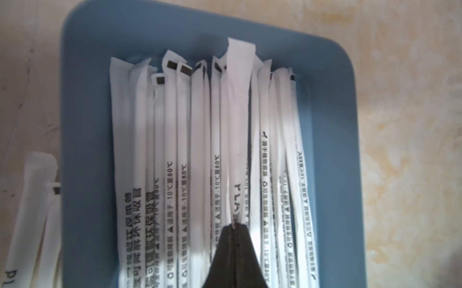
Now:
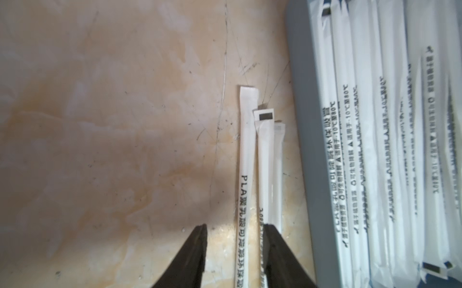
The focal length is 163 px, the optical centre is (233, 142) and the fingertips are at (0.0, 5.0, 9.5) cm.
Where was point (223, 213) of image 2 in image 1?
out of view
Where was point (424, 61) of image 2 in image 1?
[261, 144]
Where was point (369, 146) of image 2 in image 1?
[195, 230]
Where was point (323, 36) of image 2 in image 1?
[149, 105]
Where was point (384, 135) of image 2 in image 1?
[215, 218]
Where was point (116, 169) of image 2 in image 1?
out of view
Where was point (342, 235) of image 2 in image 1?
out of view
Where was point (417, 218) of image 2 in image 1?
out of view
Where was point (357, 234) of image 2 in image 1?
out of view
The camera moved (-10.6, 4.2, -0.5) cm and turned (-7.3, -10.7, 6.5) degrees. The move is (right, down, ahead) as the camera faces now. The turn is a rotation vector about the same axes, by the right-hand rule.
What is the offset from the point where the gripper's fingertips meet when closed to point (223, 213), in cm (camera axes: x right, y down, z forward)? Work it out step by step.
Same point in image 1: out of view, so can't triangulate
Estimated depth: about 12.7 cm
Right of the camera: about -0.7 cm
Down from the camera: about 5.2 cm
From the fingertips = (right, down, depth) - fingertips = (-0.7, 5.2, 12.7) - (0.0, 5.0, 9.5) = (-0.7, 0.2, 3.2) cm
Between the fingers? no
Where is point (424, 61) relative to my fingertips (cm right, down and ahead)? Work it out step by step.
Same point in image 1: (261, 144)
Lens distortion: small
Without the rotation = (261, 144) rotated by (7.3, 10.7, -6.5) degrees = (293, 117)
Parallax in x = 293 - 424 = -131 px
Pixels from centre = 293 - 233 = 60 px
Depth = (focal length * move right - pixels from centre * move ahead) / parallax = (163 * (-10.6) - 60 * (-0.5)) / (-131) = (-1727.8 - (-30)) / (-131) = -1697.8 / (-131) = 13.0 cm
Right of the camera: about 15.4 cm
Down from the camera: about -6.1 cm
From the fingertips = (right, down, depth) - fingertips = (15.4, -6.1, 13.0) - (0.0, 5.0, 9.5) = (15.4, -11.1, 3.5) cm
Between the fingers? no
